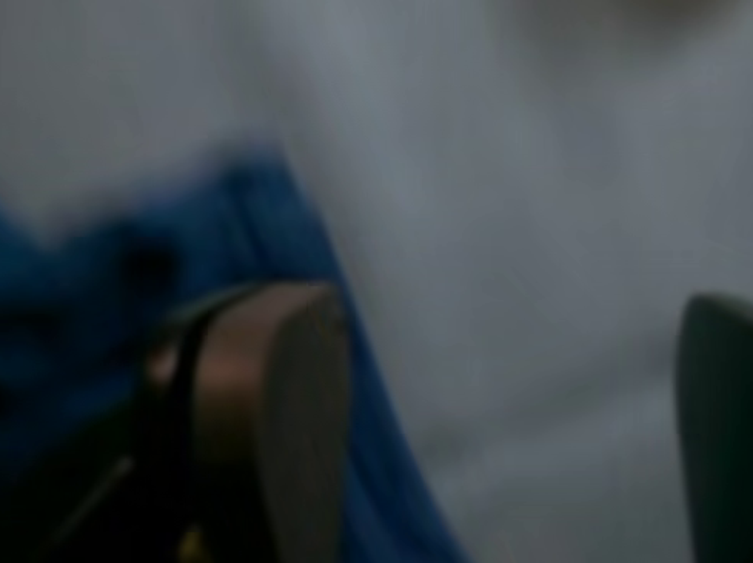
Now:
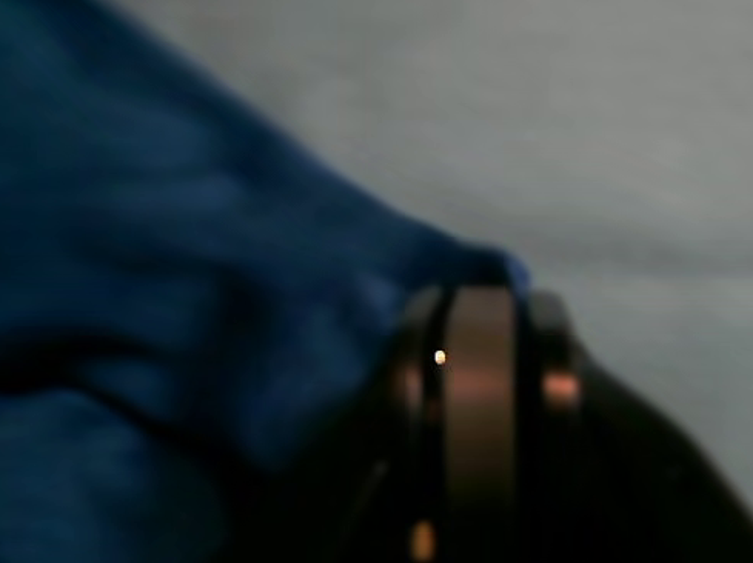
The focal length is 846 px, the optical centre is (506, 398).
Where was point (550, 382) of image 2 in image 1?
on the gripper
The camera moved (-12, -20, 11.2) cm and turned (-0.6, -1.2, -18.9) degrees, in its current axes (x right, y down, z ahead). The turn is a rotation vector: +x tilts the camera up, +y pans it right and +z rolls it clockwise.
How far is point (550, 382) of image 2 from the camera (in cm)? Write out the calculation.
In image 1: it moves with the camera, so can't triangulate
Depth: about 9.5 cm
